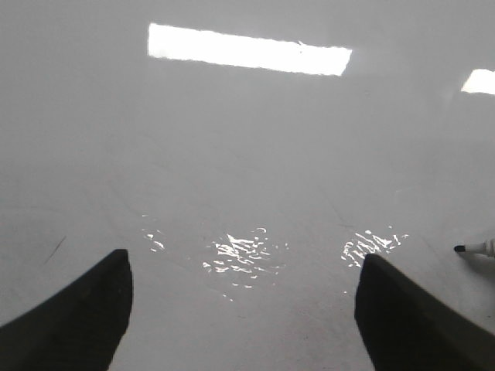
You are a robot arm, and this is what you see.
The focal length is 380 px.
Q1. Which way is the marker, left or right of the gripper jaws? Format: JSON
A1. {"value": "right"}

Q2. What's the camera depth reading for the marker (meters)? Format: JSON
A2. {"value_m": 0.31}

